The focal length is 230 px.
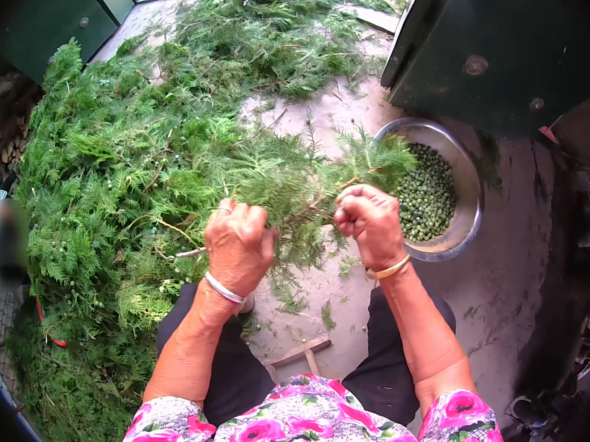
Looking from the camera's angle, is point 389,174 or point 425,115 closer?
point 389,174

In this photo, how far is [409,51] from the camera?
1.516ft

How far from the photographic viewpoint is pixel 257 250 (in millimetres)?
239

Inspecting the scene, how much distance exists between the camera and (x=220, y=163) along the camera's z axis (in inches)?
25.44

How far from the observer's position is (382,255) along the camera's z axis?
0.252 meters

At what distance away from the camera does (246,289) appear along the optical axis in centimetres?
24.0

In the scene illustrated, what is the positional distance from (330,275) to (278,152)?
1.676ft

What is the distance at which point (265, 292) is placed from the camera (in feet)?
2.362

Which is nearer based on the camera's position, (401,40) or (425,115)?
(401,40)

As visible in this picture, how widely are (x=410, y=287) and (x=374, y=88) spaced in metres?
0.815

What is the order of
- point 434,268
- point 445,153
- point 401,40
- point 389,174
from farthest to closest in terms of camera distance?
point 434,268, point 445,153, point 401,40, point 389,174

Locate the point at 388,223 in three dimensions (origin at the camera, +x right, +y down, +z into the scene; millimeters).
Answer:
(105, 4, 241)

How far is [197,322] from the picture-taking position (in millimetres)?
227

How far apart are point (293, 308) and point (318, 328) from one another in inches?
4.42

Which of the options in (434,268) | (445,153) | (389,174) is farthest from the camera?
(434,268)

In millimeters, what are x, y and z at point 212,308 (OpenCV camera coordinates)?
(-92, 98, 228)

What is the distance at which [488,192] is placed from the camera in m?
0.714

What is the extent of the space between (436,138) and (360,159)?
0.552 meters

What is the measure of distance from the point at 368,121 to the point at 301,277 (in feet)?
1.999

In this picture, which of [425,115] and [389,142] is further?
[425,115]

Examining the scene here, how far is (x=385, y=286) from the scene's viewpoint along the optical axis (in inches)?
10.59

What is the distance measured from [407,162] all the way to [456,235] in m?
0.462

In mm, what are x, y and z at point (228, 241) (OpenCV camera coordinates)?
(-70, 22, 235)
